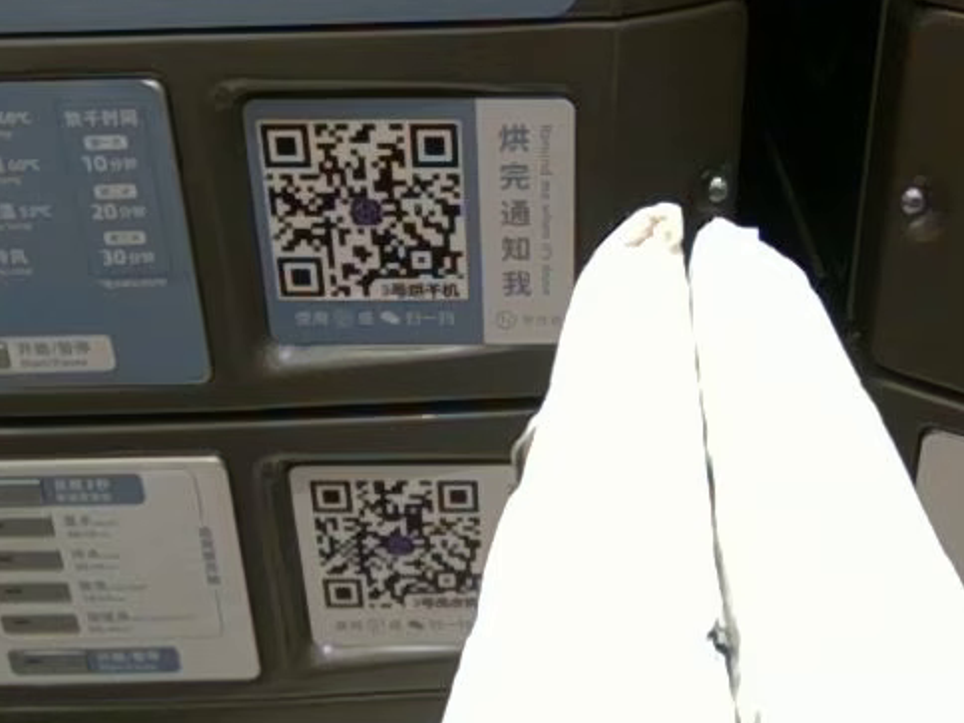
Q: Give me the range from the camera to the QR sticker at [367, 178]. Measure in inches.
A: 16 inches.
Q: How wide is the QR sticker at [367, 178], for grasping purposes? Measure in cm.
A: 6 centimeters.
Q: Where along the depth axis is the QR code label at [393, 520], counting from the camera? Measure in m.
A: 0.48 meters.
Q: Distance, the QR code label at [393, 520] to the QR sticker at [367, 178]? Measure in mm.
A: 135 millimeters.
